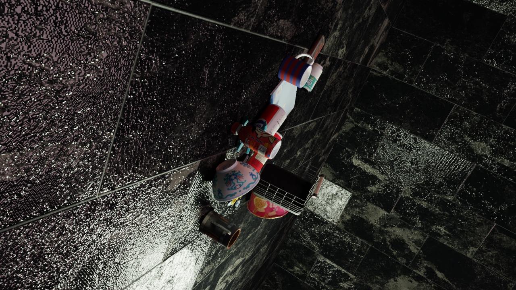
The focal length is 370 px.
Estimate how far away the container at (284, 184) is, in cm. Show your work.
Opposite edges: (261, 168), (317, 196)
True size ~ 23.9 cm
Apparent size = sqrt((317 - 261)**2 + (196 - 168)**2) = 63 px
Distance from the camera = focal length * true size / apparent size = 370 * 23.9 / 63 = 140.4 cm
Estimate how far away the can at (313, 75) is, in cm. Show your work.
Opposite edges: (319, 64), (306, 90)
True size ~ 10.6 cm
Apparent size = sqrt((319 - 306)**2 + (90 - 64)**2) = 29 px
Distance from the camera = focal length * true size / apparent size = 370 * 10.6 / 29 = 135.2 cm
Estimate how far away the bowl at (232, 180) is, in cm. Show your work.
Opposite edges: (212, 180), (259, 180)
True size ~ 13.2 cm
Apparent size = 259 - 212 = 47 px
Distance from the camera = focal length * true size / apparent size = 370 * 13.2 / 47 = 103.9 cm
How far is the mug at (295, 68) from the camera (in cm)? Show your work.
Opposite edges: (307, 53), (292, 84)
True size ~ 10.5 cm
Apparent size = sqrt((307 - 292)**2 + (84 - 53)**2) = 34 px
Distance from the camera = focal length * true size / apparent size = 370 * 10.5 / 34 = 114.3 cm
